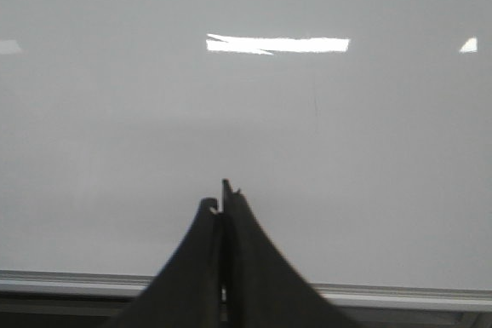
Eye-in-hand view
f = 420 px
How much should the end effector move right or left, up or down, and forward or back to get to the edge strip at (31, 280), in cm? No need to be exact. Reply in plain English.
It needs 17 centimeters left, 20 centimeters down and 20 centimeters forward.

Sideways adjustment for the board at (117, 132), in cm? No need to be exact. Reply in plain English.
Approximately 9 centimeters left.

How far does the hand have to reach forward to get level with the board at (117, 132), in cm? No need to be exact. Reply in plain English.
Approx. 23 centimeters.

